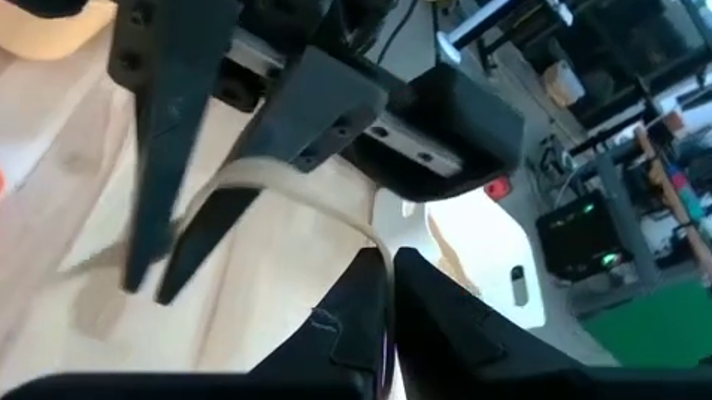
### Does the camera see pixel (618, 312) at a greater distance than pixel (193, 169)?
Yes.

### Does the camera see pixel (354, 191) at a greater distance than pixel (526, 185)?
No.

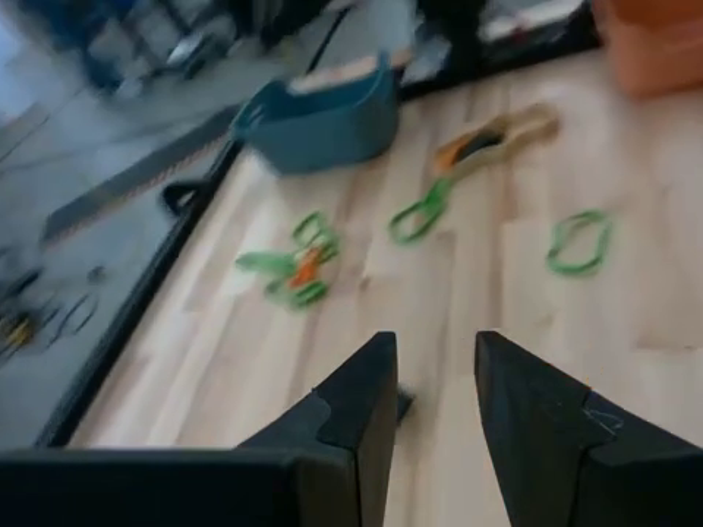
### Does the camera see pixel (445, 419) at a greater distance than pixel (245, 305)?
No.

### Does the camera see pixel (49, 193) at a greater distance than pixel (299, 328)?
Yes.

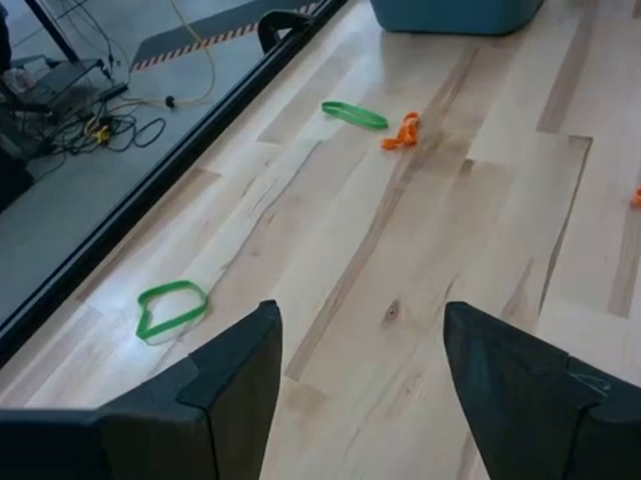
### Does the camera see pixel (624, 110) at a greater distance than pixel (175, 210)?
No.

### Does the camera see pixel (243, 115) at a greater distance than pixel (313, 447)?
Yes.

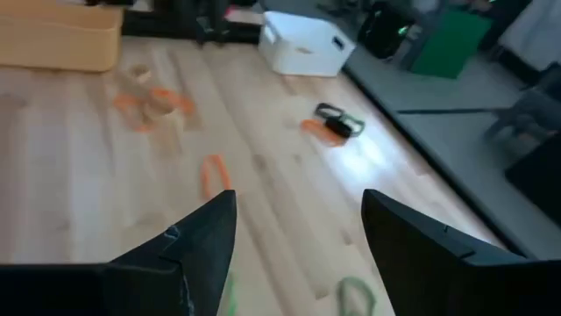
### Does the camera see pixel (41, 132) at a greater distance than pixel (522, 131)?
No.

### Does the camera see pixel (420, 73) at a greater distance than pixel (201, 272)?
Yes.

